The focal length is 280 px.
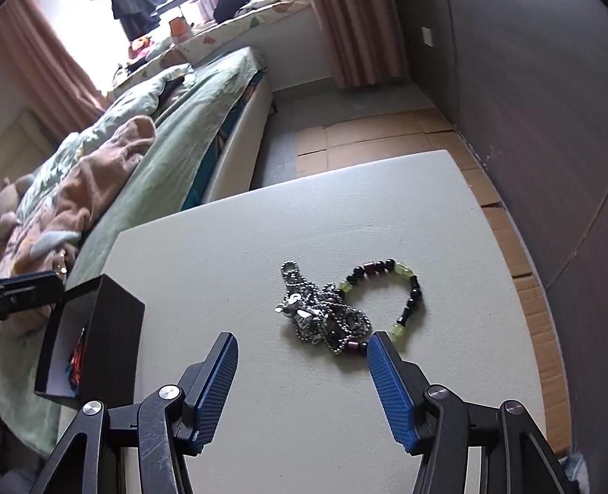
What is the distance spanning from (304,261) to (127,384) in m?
0.183

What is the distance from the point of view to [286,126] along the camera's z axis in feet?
4.407

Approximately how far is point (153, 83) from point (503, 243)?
3.822 ft

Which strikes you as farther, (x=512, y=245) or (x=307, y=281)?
(x=512, y=245)

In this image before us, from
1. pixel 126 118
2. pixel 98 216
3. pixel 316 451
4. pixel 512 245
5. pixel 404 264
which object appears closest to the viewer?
pixel 316 451

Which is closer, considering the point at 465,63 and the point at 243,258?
the point at 243,258

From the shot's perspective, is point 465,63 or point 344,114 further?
point 344,114

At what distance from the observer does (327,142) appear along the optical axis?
1.130 m

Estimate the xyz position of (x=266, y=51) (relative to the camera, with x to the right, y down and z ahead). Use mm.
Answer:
(-207, -1128, 1294)

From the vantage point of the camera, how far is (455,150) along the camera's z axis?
87.1 cm

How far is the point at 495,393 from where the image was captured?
10.9cm

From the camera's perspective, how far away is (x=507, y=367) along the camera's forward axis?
11.4 centimetres

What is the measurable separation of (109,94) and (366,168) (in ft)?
6.885

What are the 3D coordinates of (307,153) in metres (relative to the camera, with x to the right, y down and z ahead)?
(0.016, -0.389, 1.117)

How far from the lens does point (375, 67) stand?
1.243m

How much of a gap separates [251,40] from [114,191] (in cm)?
132.9

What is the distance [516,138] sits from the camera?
1.697ft

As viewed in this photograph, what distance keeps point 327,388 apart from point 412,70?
5.497 ft

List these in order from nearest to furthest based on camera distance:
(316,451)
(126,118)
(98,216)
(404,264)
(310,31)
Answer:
(316,451) < (404,264) < (98,216) < (126,118) < (310,31)

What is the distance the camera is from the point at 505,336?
125 millimetres

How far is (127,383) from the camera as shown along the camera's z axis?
17.8 cm

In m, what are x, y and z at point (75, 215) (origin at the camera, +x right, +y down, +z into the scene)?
(-0.429, -0.069, 0.390)

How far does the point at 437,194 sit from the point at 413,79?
4.968ft
